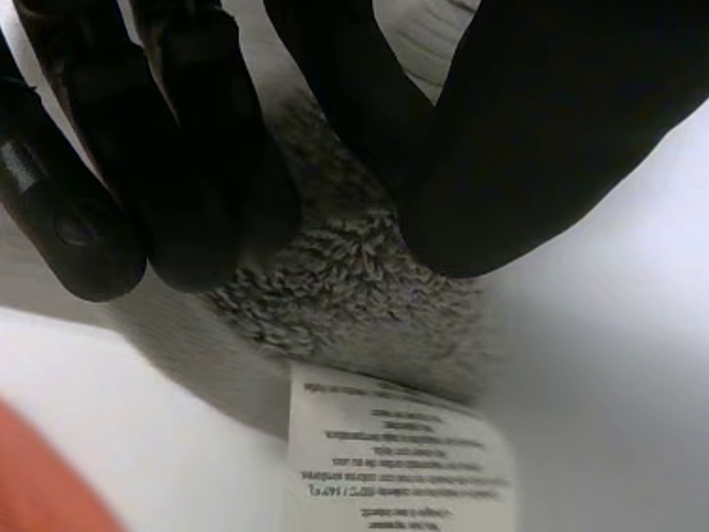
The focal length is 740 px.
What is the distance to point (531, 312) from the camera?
0.21 m

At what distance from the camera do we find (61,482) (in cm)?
25.5

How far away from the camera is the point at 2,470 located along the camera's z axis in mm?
261

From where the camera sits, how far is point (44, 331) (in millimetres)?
289

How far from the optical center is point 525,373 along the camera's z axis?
0.671 feet

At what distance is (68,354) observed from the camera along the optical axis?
11.00 inches

